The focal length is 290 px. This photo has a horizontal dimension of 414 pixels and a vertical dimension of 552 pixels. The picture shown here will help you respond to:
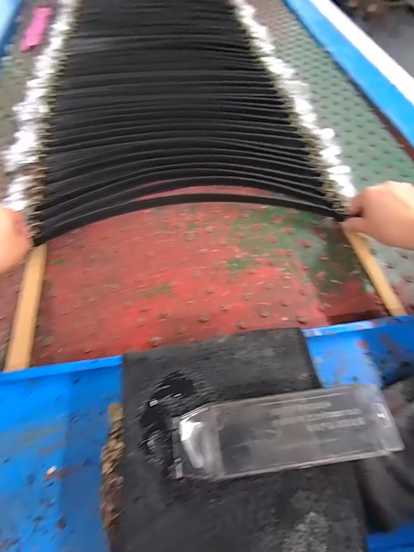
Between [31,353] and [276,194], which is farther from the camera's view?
[276,194]

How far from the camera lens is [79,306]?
1.146ft

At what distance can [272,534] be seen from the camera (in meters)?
0.17

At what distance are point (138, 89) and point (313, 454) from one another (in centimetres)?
70.8

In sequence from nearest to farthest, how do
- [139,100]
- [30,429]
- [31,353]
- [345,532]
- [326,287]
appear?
[345,532]
[30,429]
[31,353]
[326,287]
[139,100]

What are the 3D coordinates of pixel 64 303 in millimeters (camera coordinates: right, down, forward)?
(-171, 33, 350)

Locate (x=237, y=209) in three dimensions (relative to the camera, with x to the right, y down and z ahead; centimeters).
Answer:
(4.7, -10.0, 44.2)

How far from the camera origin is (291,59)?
774 mm

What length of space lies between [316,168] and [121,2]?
0.86m

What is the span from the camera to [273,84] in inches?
24.29

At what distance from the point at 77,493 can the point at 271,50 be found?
36.15 inches

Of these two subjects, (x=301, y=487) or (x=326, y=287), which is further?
(x=326, y=287)

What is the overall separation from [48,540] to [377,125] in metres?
0.78

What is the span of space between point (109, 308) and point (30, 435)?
143mm

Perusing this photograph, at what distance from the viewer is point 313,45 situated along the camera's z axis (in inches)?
30.89

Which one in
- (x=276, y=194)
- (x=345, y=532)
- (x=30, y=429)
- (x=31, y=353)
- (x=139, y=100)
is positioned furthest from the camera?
(x=139, y=100)

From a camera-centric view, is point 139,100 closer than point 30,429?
No

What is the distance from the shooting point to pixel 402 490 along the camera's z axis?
0.758 feet

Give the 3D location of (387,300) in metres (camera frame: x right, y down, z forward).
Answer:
(0.226, 0.031, 0.365)

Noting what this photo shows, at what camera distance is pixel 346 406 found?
204 mm

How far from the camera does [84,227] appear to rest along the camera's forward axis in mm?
413

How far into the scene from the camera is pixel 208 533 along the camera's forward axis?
6.95 inches

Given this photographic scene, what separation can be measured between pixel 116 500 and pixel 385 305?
1.139 feet
